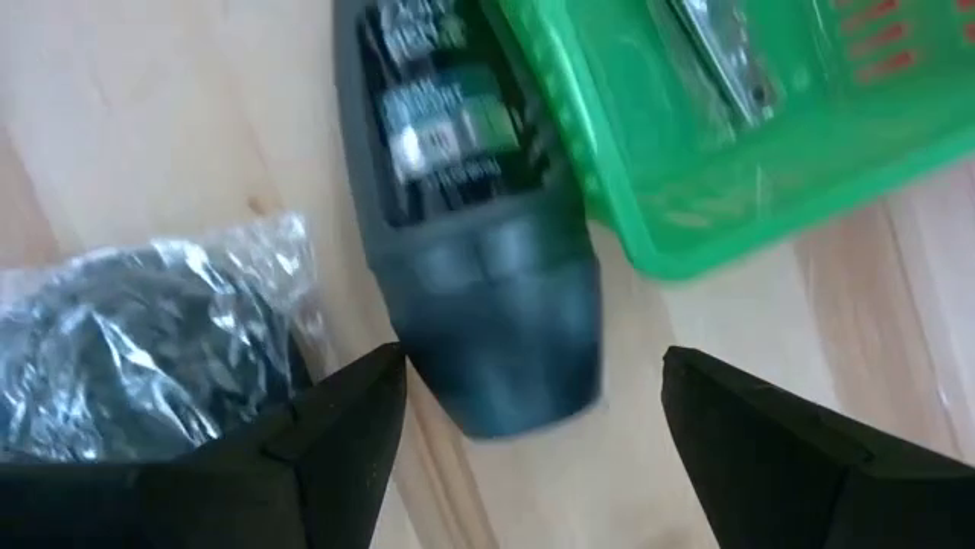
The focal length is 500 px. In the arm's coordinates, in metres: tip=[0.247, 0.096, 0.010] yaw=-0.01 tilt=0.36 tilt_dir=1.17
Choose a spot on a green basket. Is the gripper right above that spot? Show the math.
Green basket: at (716, 182)
Going straight down, the gripper lands at: (535, 359)
Offset right in the picture ≈ 0.045 m
Offset up in the picture ≈ 0.040 m
Picture right, in the arm's axes = (cos(yaw), sin(yaw)) = (cos(-0.01), sin(-0.01)) = (1.000, -0.010)
Picture up, in the arm's axes = (-sin(yaw), cos(yaw)) = (0.010, 1.000)
Move = offset right · picture right + offset up · picture up = 0.045 · (1.000, -0.010) + 0.040 · (0.010, 1.000) = (0.045, 0.040) m
Goal = tip + move = (0.247, 0.096) + (0.045, 0.040) = (0.292, 0.136) m
Length of the move = √(0.045² + 0.040²) = 0.060 m
Lined up (within 0.02 m)? 0.060 ≥ 0.02, so no
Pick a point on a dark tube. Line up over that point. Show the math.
Dark tube: at (480, 305)
Going straight down, the gripper lands at: (535, 359)
Offset right in the picture ≈ -0.014 m
Offset up in the picture ≈ 0.014 m
Picture right, in the arm's axes = (cos(yaw), sin(yaw)) = (cos(-0.01), sin(-0.01)) = (1.000, -0.010)
Picture up, in the arm's axes = (-sin(yaw), cos(yaw)) = (0.010, 1.000)
Move = offset right · picture right + offset up · picture up = -0.014 · (1.000, -0.010) + 0.014 · (0.010, 1.000) = (-0.014, 0.014) m
Goal = tip + move = (0.247, 0.096) + (-0.014, 0.014) = (0.233, 0.110) m
Length of the move = √((-0.014)² + 0.014²) = 0.01980 m
Lined up before moving (within 0.02 m)? 0.01980 < 0.02, so yes
